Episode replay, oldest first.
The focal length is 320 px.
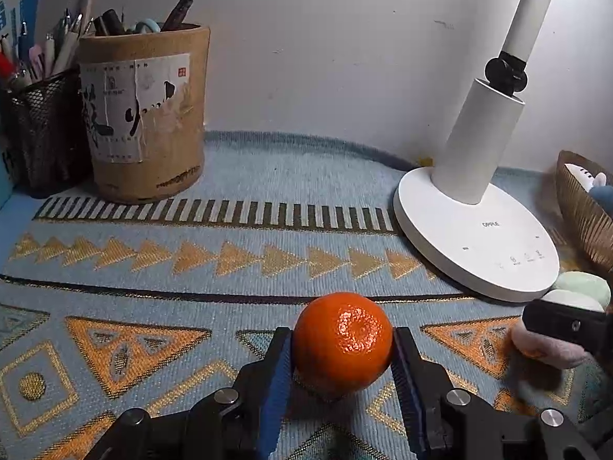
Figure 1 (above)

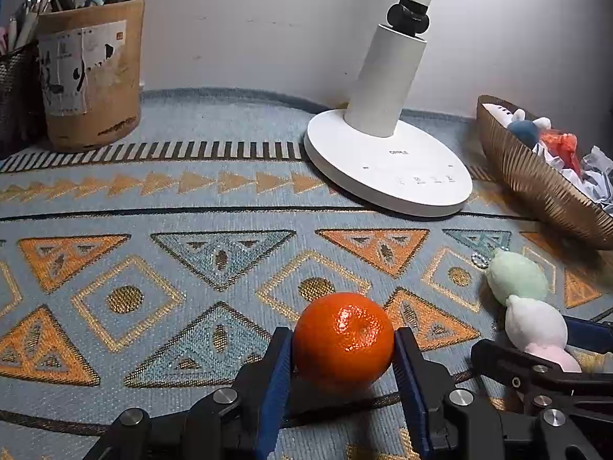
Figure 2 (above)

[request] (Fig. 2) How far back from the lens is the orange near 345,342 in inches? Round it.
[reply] The orange near 345,342 sits about 4 inches away.
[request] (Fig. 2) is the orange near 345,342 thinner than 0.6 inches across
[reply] no
